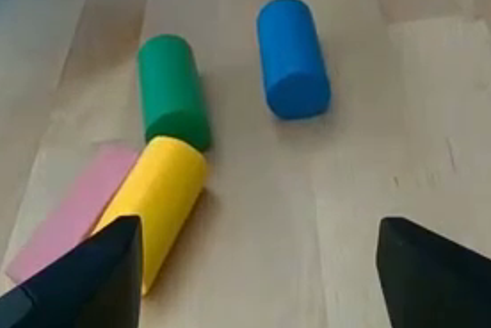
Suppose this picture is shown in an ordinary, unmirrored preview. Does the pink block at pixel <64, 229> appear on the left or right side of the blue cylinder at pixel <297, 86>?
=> left
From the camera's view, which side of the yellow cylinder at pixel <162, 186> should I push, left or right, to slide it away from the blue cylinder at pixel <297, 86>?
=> right
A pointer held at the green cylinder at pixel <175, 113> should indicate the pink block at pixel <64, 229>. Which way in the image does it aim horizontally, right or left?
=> left
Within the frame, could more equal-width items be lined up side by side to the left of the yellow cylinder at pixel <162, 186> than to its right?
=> no
